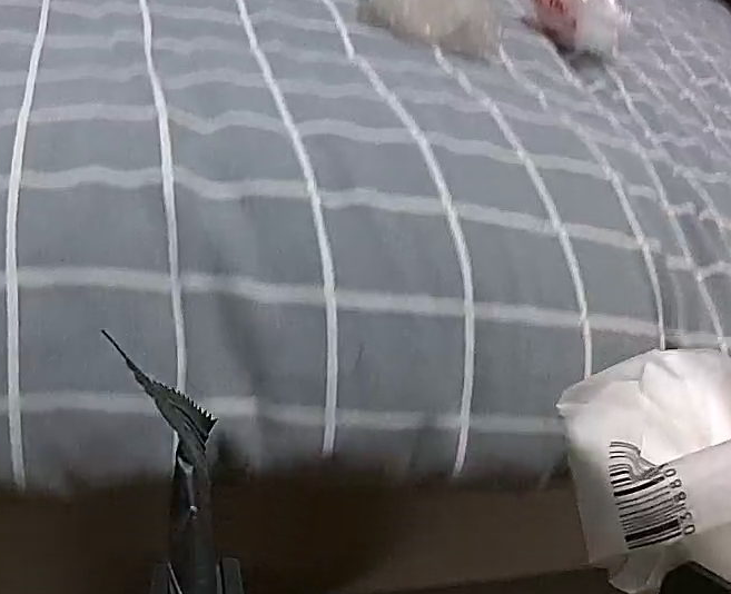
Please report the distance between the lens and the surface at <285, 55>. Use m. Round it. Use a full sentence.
The photo places the surface at <285, 55> at a depth of 0.29 m.
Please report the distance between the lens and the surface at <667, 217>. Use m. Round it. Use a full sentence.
The photo places the surface at <667, 217> at a depth of 0.31 m.
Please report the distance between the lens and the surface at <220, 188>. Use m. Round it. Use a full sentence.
The photo places the surface at <220, 188> at a depth of 0.21 m.
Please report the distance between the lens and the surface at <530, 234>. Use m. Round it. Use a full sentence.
The photo places the surface at <530, 234> at a depth of 0.25 m.
